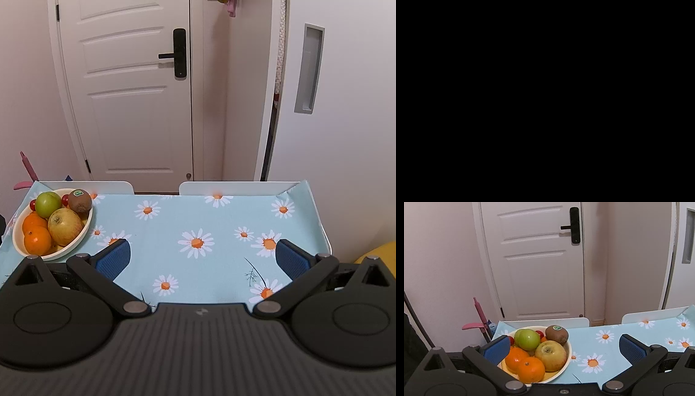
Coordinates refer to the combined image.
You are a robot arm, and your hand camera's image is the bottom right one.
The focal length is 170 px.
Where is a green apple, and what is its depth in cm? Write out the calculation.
Position in the image: (528, 339)
Opposite edges: (518, 335), (538, 345)
Span in the image = sqrt((538 - 518)^2 + (345 - 335)^2) = 22 px
Physical span: about 5.3 cm
Distance = focal length * physical span / span in the image = 170 * 5.3 / 22 = 41.0 cm
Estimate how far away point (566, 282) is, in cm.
141.6
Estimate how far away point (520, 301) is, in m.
1.501
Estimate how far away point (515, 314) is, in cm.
157.3
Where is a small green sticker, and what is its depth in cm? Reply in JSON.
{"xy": [557, 327], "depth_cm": 42.0}
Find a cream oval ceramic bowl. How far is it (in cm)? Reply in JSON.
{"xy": [564, 364], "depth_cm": 36.7}
